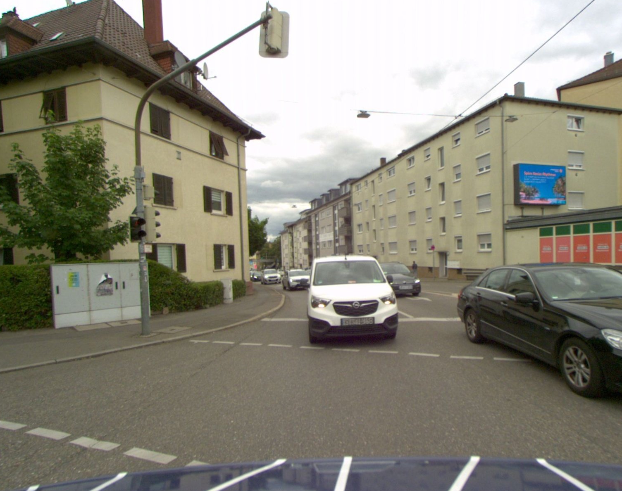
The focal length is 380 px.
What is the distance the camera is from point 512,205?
24450 mm

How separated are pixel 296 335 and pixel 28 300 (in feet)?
22.6

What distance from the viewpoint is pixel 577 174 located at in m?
25.8

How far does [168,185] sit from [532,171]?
22394 millimetres

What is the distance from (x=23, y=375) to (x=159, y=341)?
2541 millimetres

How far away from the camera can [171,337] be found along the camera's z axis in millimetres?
9459

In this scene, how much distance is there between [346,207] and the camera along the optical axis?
5531 centimetres

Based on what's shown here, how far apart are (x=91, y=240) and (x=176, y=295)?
284cm

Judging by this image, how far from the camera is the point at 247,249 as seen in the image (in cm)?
2270

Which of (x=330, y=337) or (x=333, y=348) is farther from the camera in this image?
(x=333, y=348)

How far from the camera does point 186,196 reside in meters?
18.2

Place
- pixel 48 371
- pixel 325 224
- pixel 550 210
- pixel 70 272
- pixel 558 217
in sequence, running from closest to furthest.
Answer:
1. pixel 48 371
2. pixel 70 272
3. pixel 558 217
4. pixel 550 210
5. pixel 325 224

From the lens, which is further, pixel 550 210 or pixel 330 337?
pixel 550 210

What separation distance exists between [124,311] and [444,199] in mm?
28950

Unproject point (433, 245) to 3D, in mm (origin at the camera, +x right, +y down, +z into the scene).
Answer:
(10401, -13, 30684)

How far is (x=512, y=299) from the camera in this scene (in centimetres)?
512

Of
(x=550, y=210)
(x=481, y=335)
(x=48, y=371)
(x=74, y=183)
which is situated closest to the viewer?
(x=481, y=335)

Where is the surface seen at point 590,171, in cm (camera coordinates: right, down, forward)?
(2064, -541, 2603)

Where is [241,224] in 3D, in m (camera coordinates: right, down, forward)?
(-3.79, -1.14, 22.19)

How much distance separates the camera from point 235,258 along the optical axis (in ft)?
70.6

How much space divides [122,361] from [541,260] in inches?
895

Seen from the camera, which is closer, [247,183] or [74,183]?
[74,183]

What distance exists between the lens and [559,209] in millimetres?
25331
